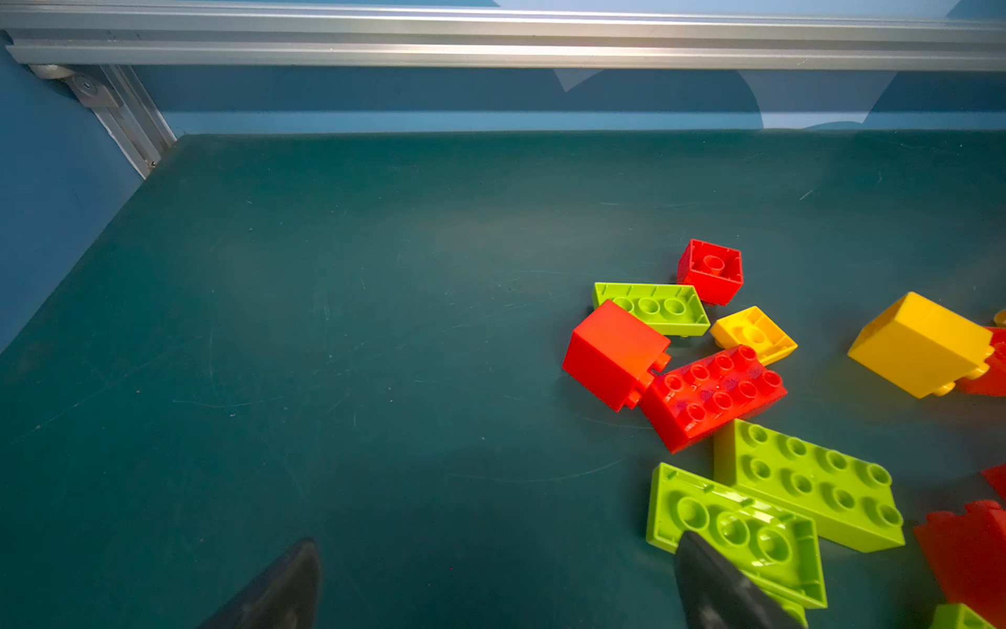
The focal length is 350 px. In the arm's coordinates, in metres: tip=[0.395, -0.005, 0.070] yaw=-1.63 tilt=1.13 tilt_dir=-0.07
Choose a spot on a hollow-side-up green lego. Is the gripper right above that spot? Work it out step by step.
Hollow-side-up green lego: at (665, 306)
Spot straight below the gripper: (489, 579)
Gap right in the picture ≈ 0.106 m
Gap up in the picture ≈ 0.129 m
Picture right, in the arm's axes = (cos(yaw), sin(yaw)) = (cos(-1.63), sin(-1.63)) = (-0.059, -0.998)
Picture up, in the arm's axes = (-sin(yaw), cos(yaw)) = (0.998, -0.059)
Move = gap right × picture right + gap up × picture up = 0.106 × (-0.059, -0.998) + 0.129 × (0.998, -0.059) = (0.122, -0.113) m
New position = tip + move = (0.395, -0.005) + (0.122, -0.113) = (0.517, -0.118) m
Length of the move = √(0.122² + (-0.113)²) = 0.166 m
Lined up (within 0.02 m)? 0.166 ≥ 0.02, so no
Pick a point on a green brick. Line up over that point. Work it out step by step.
Green brick: at (836, 488)
Spot straight below the gripper: (489, 579)
Gap right in the picture ≈ 0.144 m
Gap up in the picture ≈ 0.028 m
Picture right, in the arm's axes = (cos(yaw), sin(yaw)) = (cos(-1.63), sin(-1.63)) = (-0.059, -0.998)
Picture up, in the arm's axes = (-sin(yaw), cos(yaw)) = (0.998, -0.059)
Move = gap right × picture right + gap up × picture up = 0.144 × (-0.059, -0.998) + 0.028 × (0.998, -0.059) = (0.019, -0.145) m
New position = tip + move = (0.395, -0.005) + (0.019, -0.145) = (0.414, -0.150) m
Length of the move = √(0.019² + (-0.145)²) = 0.146 m
Lined up before the move (within 0.02 m)? 0.146 ≥ 0.02, so no
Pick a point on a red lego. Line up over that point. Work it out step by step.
Red lego: at (616, 348)
Spot straight below the gripper: (489, 579)
Gap right in the picture ≈ 0.062 m
Gap up in the picture ≈ 0.088 m
Picture right, in the arm's axes = (cos(yaw), sin(yaw)) = (cos(-1.63), sin(-1.63)) = (-0.059, -0.998)
Picture up, in the arm's axes = (-sin(yaw), cos(yaw)) = (0.998, -0.059)
Move = gap right × picture right + gap up × picture up = 0.062 × (-0.059, -0.998) + 0.088 × (0.998, -0.059) = (0.084, -0.067) m
New position = tip + move = (0.395, -0.005) + (0.084, -0.067) = (0.479, -0.072) m
Length of the move = √(0.084² + (-0.067)²) = 0.107 m
Lined up before the move (within 0.02 m)? 0.107 ≥ 0.02, so no
